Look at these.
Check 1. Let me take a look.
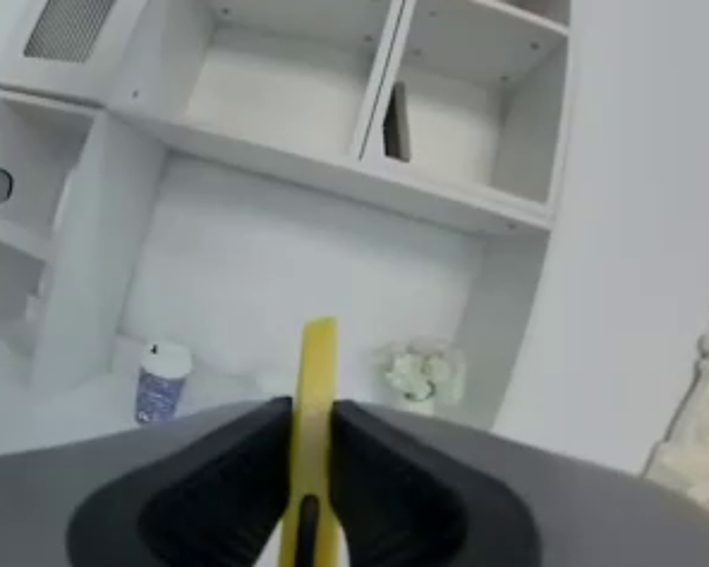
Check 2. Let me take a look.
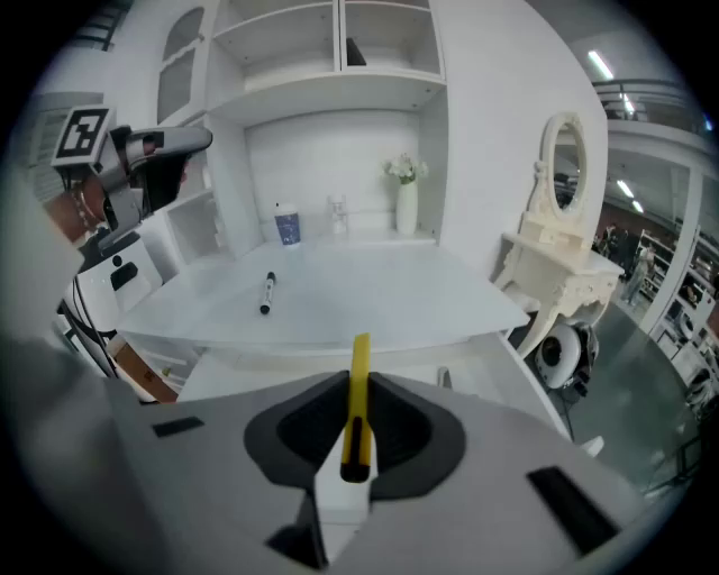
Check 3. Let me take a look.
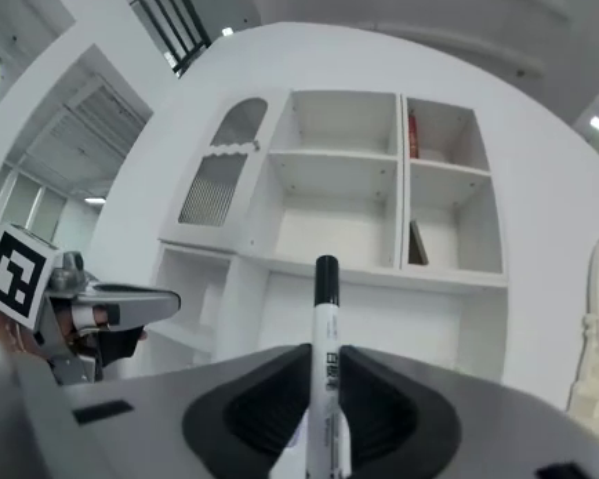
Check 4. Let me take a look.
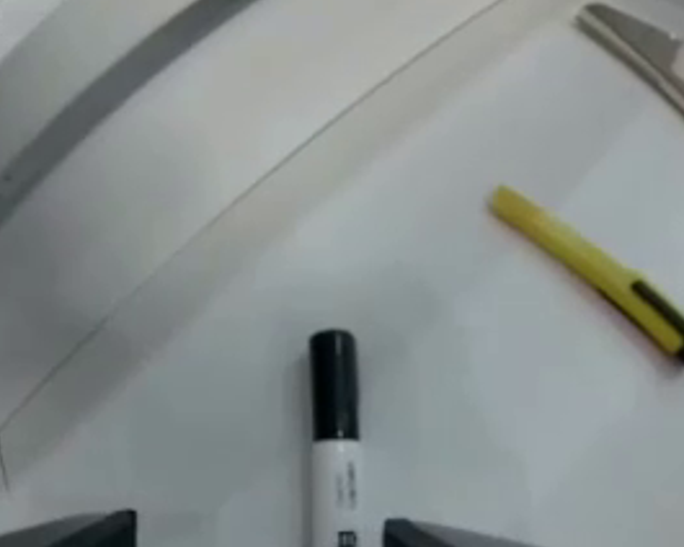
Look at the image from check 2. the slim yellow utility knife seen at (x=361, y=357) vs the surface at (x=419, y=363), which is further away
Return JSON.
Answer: {"result": "surface at (x=419, y=363)"}
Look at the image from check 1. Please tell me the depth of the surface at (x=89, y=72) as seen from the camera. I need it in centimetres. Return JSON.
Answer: {"result_cm": 40.4}
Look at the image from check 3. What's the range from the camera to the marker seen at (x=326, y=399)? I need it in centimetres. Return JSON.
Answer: {"result_cm": 9.2}
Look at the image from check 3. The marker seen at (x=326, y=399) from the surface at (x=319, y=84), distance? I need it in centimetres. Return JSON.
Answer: {"result_cm": 130.7}
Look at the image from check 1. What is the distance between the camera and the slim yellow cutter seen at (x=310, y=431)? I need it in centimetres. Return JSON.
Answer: {"result_cm": 10.9}
